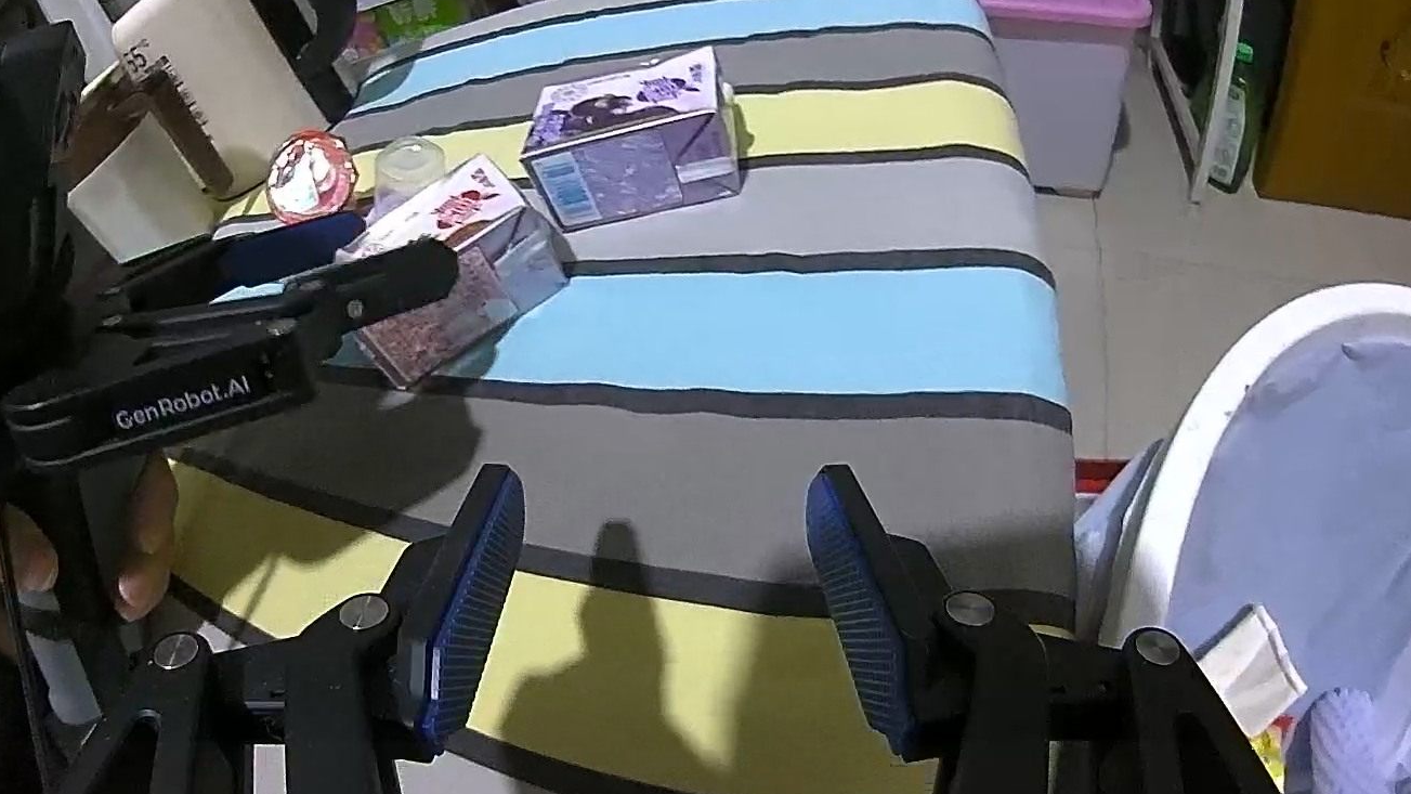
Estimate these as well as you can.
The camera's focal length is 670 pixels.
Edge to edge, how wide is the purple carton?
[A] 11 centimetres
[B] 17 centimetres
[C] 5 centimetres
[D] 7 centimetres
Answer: D
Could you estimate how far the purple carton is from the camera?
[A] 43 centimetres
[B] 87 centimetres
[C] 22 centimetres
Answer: C
